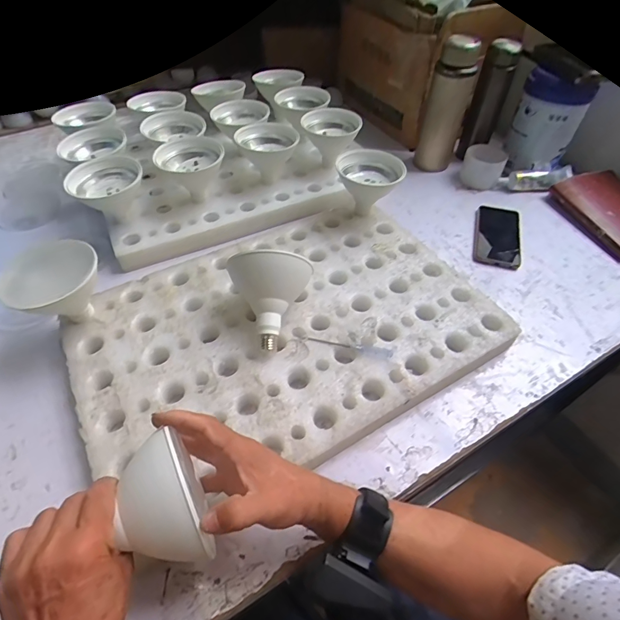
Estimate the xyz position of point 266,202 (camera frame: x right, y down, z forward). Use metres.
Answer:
(-0.084, -0.206, 0.730)

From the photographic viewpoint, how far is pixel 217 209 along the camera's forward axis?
0.716 metres

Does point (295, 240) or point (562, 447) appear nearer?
point (295, 240)

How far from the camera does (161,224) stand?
2.220 feet

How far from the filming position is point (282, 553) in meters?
0.387

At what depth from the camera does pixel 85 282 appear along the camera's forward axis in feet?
1.607

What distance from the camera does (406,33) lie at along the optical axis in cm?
80.7

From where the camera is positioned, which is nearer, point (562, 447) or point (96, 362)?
point (96, 362)

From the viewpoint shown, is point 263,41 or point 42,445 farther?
point 263,41

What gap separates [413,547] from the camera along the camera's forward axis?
1.060 ft

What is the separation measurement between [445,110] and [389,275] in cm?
44.3

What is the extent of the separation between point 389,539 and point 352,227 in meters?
0.508

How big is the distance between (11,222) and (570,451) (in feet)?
5.647

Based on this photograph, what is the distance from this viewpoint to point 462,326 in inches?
21.48

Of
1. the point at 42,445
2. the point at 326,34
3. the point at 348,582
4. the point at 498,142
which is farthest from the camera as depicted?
the point at 326,34

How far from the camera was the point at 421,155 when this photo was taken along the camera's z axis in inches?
35.91

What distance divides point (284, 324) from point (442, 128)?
60.6cm

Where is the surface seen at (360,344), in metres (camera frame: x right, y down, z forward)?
(0.069, 0.047, 0.513)

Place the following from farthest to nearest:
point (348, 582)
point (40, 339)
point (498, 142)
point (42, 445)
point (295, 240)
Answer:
point (498, 142) > point (295, 240) > point (40, 339) > point (42, 445) > point (348, 582)

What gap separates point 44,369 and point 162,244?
0.870ft

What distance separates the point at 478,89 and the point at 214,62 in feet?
2.769

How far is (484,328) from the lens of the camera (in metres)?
0.546

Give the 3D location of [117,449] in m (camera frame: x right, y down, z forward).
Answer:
(-0.211, 0.152, 0.417)
